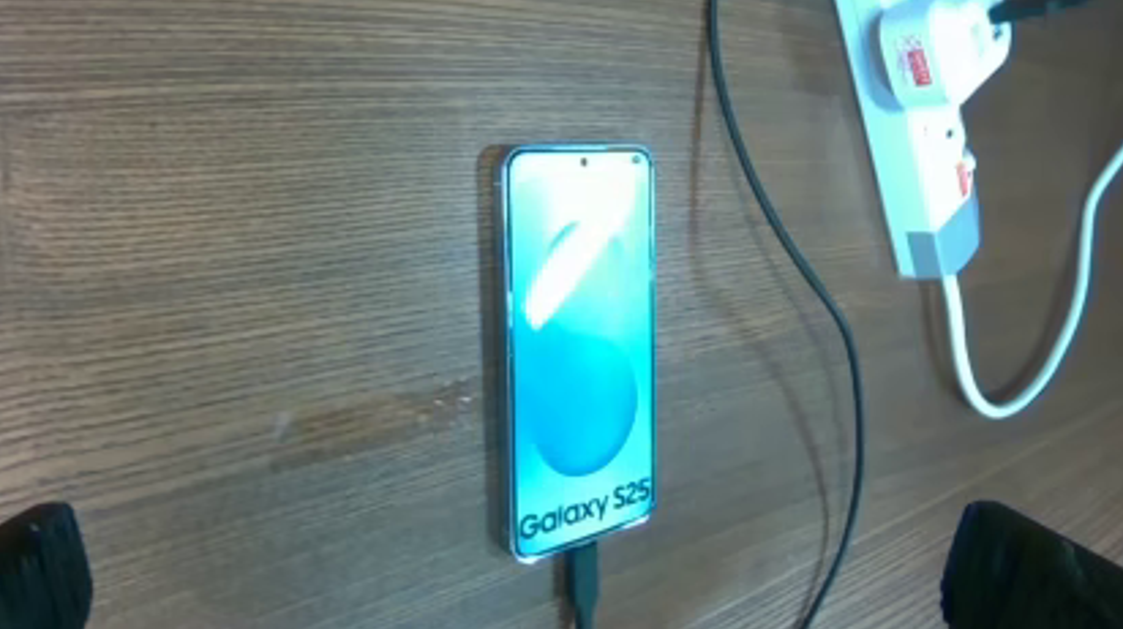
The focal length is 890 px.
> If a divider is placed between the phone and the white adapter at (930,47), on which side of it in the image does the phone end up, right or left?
left
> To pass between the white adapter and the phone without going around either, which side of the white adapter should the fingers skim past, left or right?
left
